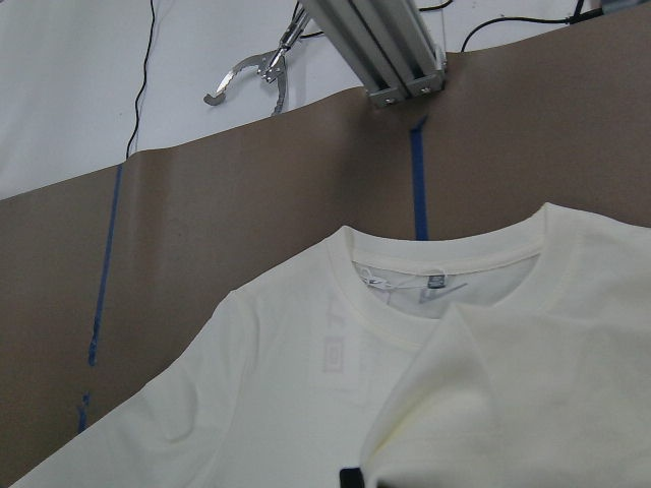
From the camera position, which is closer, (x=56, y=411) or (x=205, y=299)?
(x=205, y=299)

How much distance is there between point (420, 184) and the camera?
40.1 cm

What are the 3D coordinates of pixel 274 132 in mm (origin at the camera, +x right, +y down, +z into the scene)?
(-56, -117, 501)

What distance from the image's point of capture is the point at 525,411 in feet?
0.856

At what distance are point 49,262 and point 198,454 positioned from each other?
1.203 ft

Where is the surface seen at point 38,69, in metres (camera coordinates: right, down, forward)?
(-0.637, -0.382, 1.035)

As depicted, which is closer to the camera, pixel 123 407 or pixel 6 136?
pixel 123 407

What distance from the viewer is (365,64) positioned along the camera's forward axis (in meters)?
0.383

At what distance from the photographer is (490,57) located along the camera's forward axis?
0.401 meters

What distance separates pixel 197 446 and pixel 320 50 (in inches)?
19.82

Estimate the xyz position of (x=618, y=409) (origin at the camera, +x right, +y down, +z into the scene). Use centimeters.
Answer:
(16.7, 9.5, 26.8)

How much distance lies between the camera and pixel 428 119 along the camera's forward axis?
1.358 feet

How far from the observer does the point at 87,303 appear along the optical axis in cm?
57.3

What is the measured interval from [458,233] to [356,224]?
9.2 cm

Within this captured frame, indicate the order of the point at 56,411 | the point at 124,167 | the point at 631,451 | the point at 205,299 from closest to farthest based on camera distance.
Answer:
the point at 631,451 → the point at 205,299 → the point at 56,411 → the point at 124,167

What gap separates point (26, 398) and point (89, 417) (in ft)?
0.412

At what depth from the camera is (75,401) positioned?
1.760 feet

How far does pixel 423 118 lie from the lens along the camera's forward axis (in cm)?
41.7

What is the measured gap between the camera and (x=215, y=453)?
1.400 feet

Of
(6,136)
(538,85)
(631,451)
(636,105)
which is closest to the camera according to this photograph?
(631,451)

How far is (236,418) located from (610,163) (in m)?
0.369

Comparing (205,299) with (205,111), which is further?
(205,111)

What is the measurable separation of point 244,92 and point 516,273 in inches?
19.53
